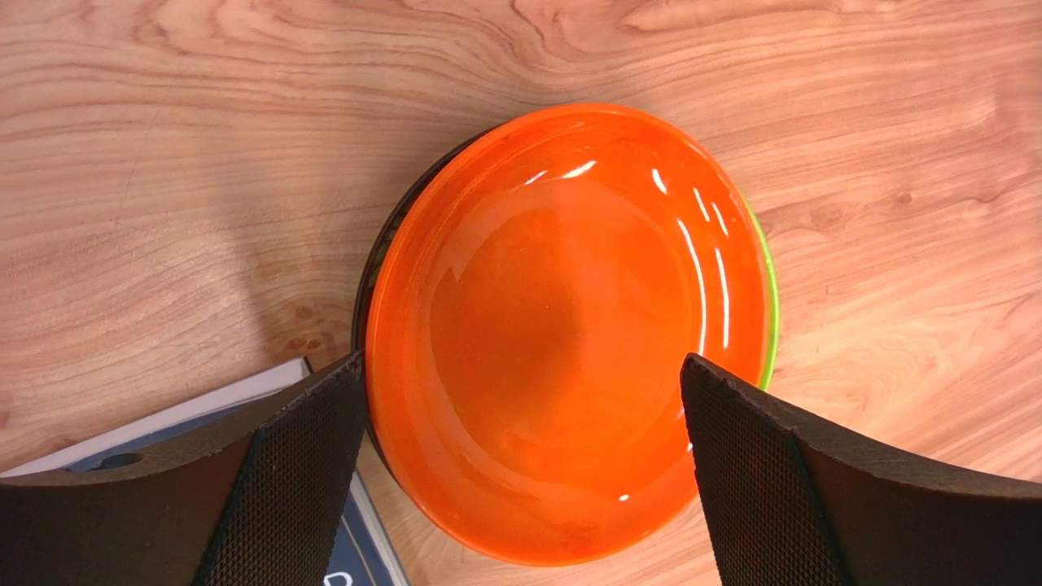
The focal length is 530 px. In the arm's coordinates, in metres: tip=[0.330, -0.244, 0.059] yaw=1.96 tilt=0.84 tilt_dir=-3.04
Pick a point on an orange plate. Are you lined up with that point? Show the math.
Orange plate: at (562, 330)
Where the gripper would land if lowered straight down: (496, 346)
Gap right in the picture: about 0.023 m
Gap up in the picture: about 0.004 m
Picture right, in the arm's axes = (cos(yaw), sin(yaw)) = (cos(1.96), sin(1.96)) = (-0.379, 0.925)
Picture up, in the arm's axes = (-sin(yaw), cos(yaw)) = (-0.925, -0.379)
Move = gap right * picture right + gap up * picture up = 0.023 * (-0.379, 0.925) + 0.004 * (-0.925, -0.379) = (-0.012, 0.020) m
New position = tip + move = (0.330, -0.244) + (-0.012, 0.020) = (0.318, -0.224) m
Distance to move = sqrt((-0.012)^2 + 0.020^2) = 0.023 m
Lined up (within 0.02 m)? 0.023 >= 0.02, so no
